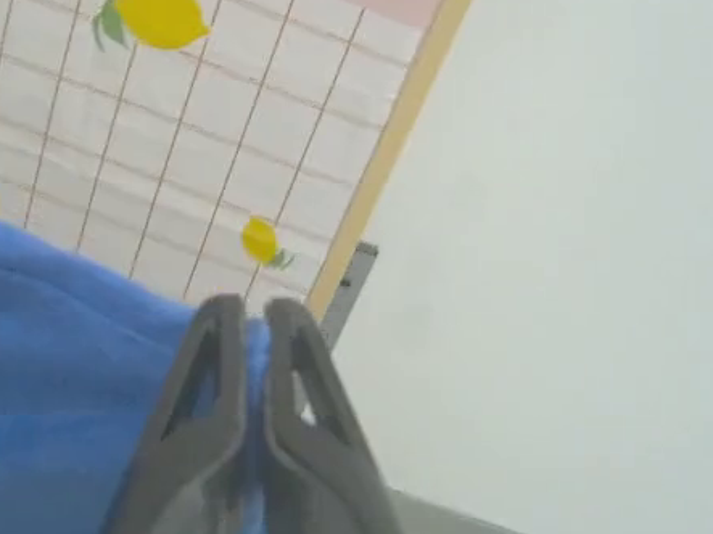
1. Compute the norm of the vector from the spot at pixel (507, 428) to the spot at pixel (689, 198).
A: 13.8 centimeters B: 26.9 centimeters
B
2. Give me the depth of the spot at pixel (689, 198).
A: 70.5 centimeters B: 248.8 centimeters C: 107.3 centimeters D: 163.4 centimeters
A
3. please estimate depth for the spot at pixel (507, 428)
A: 80.4 centimeters B: 36.7 centimeters C: 176.3 centimeters D: 386.2 centimeters
A
4. What's the distance from my viewpoint to the spot at pixel (76, 28)?
A: 22.6 centimeters B: 48.2 centimeters
B
5. How far into the scene is the spot at pixel (663, 31), counting from the camera?
A: 115.5 centimeters B: 64.5 centimeters
B
6. whats closer to the camera the spot at pixel (420, 63) or the spot at pixel (699, 53)
A: the spot at pixel (420, 63) B: the spot at pixel (699, 53)
A
7. what depth is the spot at pixel (131, 10) at
A: 100.0 centimeters B: 48.0 centimeters
B
8. Quick check: how far is the spot at pixel (76, 28) from the spot at pixel (420, 63)?
A: 42.1 centimeters B: 154.4 centimeters C: 80.6 centimeters D: 22.0 centimeters
D
